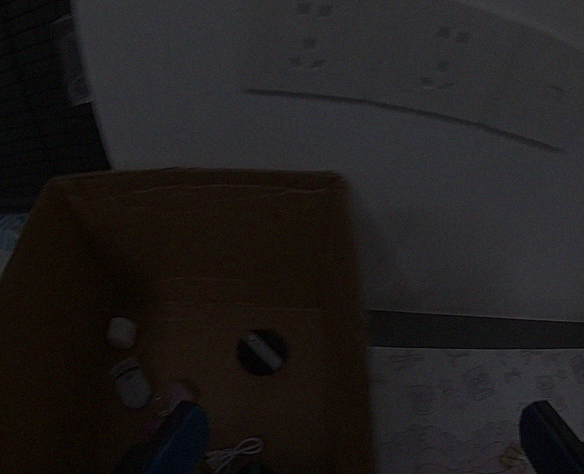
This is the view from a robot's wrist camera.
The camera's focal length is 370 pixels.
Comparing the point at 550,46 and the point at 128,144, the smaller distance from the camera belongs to the point at 550,46.
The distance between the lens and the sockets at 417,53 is 20.7 centimeters.
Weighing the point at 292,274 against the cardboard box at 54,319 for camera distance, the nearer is the cardboard box at 54,319.
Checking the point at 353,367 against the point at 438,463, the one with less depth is the point at 353,367.
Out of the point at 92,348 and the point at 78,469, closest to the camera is the point at 78,469.
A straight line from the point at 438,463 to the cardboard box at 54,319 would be 43.1 centimeters long.
